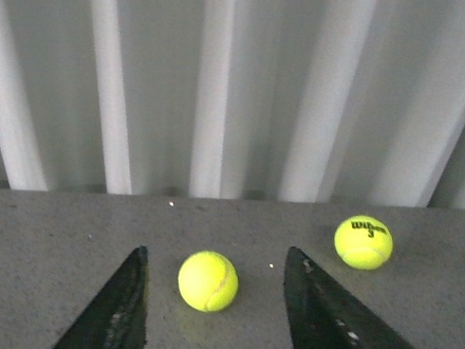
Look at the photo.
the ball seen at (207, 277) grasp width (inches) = 2.6
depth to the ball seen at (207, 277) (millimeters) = 457
